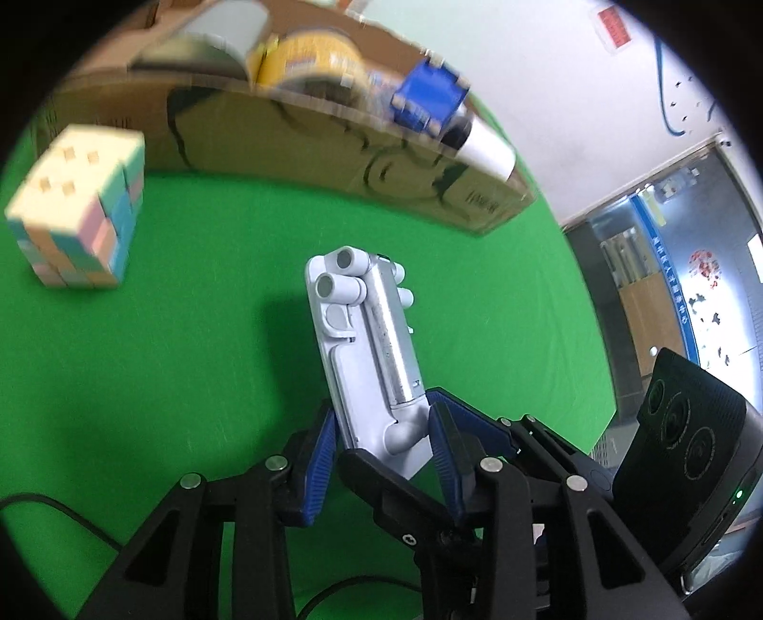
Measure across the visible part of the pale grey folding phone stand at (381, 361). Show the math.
True size ≈ 4.1 cm
Endpoints: (325, 373), (416, 354)
Apparent size = √((416 - 325)² + (373 - 354)²) = 93 px
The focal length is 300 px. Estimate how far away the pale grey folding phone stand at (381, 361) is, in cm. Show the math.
Distance = focal length · true size / apparent size = 300 · 4.1 / 93 = 13.2 cm
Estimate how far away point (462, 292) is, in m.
0.25
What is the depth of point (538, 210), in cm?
50.9
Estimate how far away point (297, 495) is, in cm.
6.8
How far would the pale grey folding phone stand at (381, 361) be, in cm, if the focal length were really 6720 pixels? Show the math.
Distance = focal length · true size / apparent size = 6720 · 4.1 / 93 = 296.3 cm
